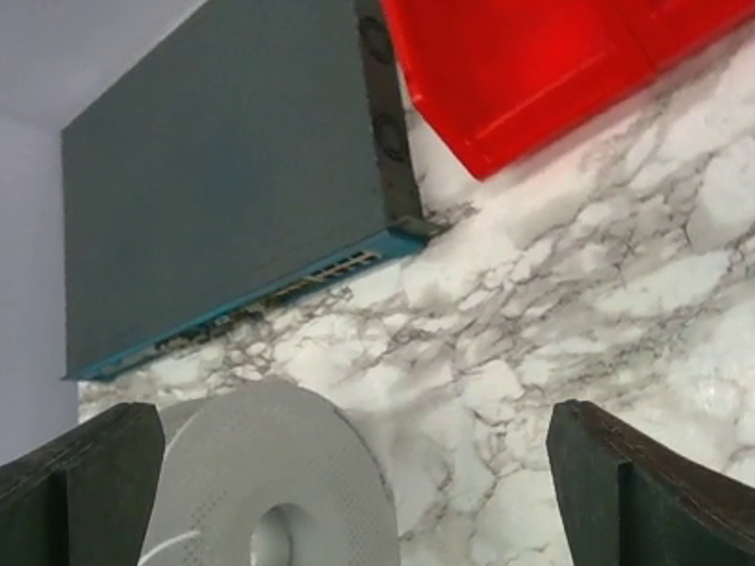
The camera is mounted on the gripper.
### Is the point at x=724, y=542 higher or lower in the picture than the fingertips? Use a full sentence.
In the picture, the point at x=724, y=542 appears lower than the fingertips.

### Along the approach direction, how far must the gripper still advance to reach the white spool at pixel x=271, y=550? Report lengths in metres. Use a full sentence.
Looking down the gripper's axis, the fingertips are behind the white spool at pixel x=271, y=550 by 0.104 metres.

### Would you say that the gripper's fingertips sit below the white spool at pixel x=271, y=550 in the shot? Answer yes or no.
No.

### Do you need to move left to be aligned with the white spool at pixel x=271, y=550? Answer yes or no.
yes

